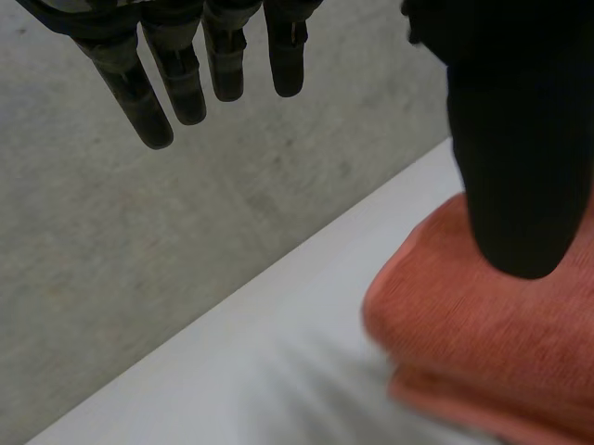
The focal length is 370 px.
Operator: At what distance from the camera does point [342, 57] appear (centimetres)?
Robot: 70.2
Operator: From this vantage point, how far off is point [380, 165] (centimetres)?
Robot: 74.2
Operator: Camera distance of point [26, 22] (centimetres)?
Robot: 50.7
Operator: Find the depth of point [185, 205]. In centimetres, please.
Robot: 59.7
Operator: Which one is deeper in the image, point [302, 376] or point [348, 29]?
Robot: point [348, 29]
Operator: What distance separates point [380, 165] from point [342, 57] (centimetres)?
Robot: 22.4
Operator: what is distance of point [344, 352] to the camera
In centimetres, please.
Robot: 34.9
